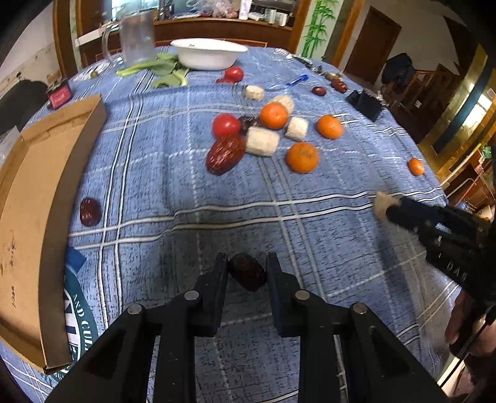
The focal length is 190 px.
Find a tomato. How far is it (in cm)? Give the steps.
Position in the image: (226, 125)
Opposite edges: (211, 128), (240, 121)
Size in the image = √((240 − 211)² + (128 − 121)²) = 30 px
Actual size ≈ 2.9 cm
Depth = focal length × actual size ÷ size in the image = 190 × 2.9 ÷ 30 = 18.4 cm
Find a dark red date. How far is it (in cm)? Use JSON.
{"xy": [246, 272], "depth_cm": 10.8}
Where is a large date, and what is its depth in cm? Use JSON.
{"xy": [226, 154], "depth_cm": 15.8}
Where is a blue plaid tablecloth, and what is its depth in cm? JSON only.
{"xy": [186, 192], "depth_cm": 15.4}
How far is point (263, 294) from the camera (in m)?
0.124
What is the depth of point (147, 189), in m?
0.149
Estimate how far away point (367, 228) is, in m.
0.164
